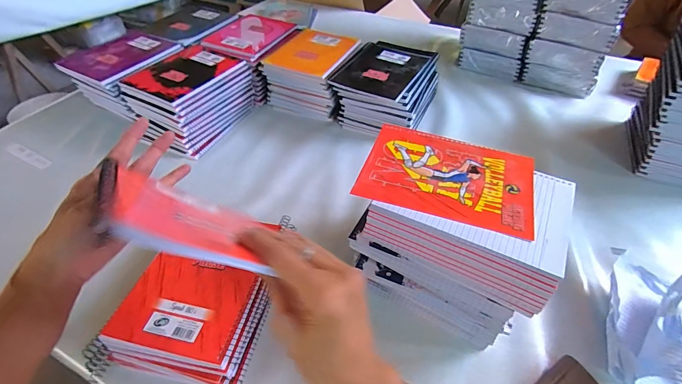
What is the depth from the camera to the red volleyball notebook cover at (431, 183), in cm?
43.5
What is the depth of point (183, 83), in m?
0.72
